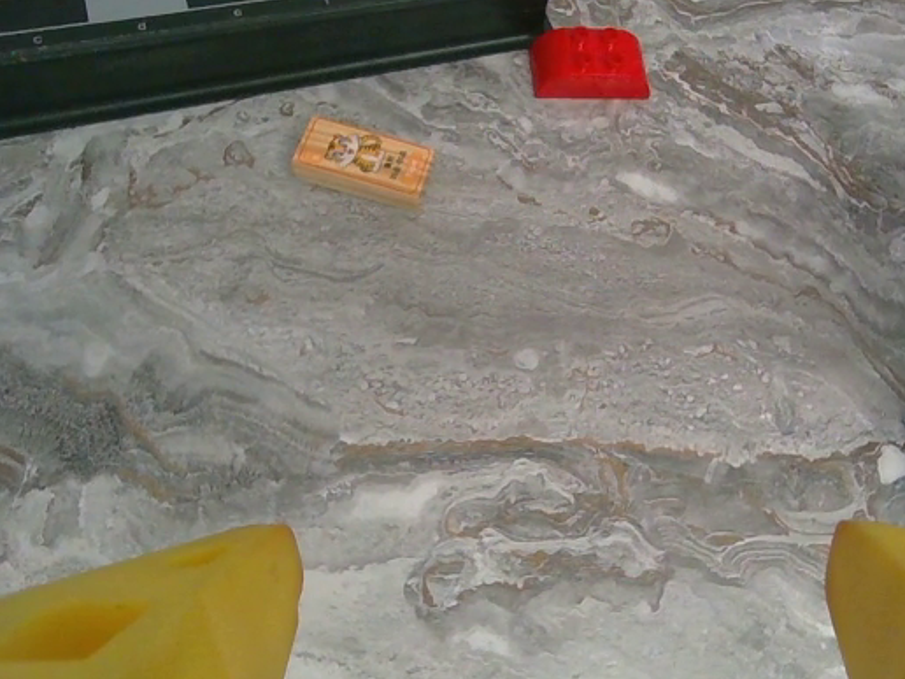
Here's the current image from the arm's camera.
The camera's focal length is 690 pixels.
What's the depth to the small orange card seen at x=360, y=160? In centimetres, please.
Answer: 31.9 cm
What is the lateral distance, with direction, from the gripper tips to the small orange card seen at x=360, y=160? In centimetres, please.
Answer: Left: 9.3 cm
